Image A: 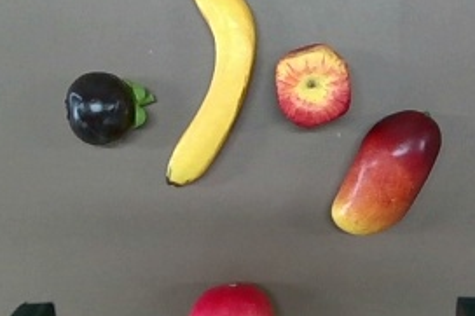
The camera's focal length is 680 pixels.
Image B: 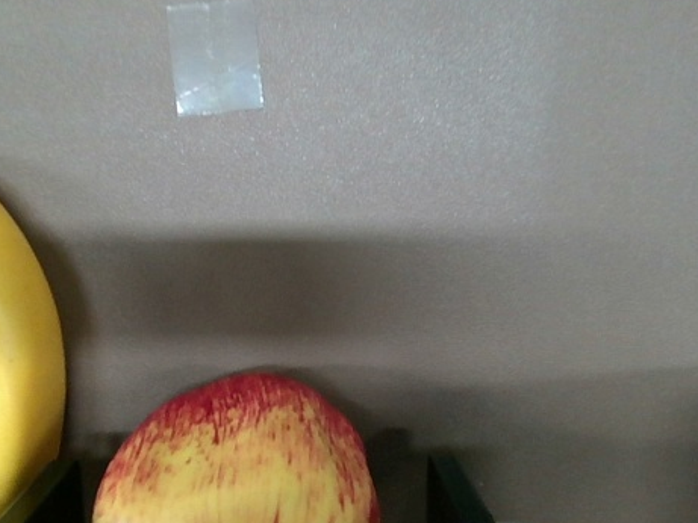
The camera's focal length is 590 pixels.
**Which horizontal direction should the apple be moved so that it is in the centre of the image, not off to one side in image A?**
left

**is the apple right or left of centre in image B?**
left

